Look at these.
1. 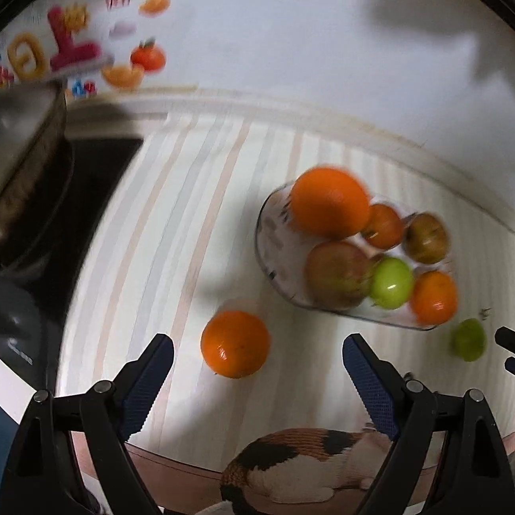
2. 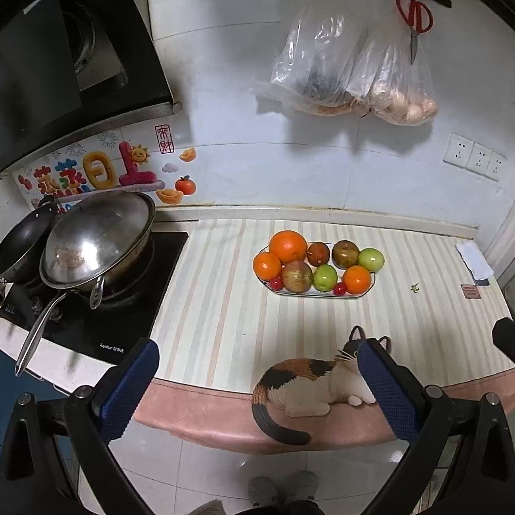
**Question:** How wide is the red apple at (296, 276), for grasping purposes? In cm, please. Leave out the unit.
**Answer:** 6.4

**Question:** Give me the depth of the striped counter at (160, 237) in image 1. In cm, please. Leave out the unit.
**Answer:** 26.9

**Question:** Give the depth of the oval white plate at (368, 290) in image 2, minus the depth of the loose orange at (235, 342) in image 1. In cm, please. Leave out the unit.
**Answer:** 31.8

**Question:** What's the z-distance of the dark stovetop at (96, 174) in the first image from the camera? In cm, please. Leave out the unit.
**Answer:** 28.7

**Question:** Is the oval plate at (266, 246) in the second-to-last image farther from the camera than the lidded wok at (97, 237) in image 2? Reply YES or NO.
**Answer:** NO

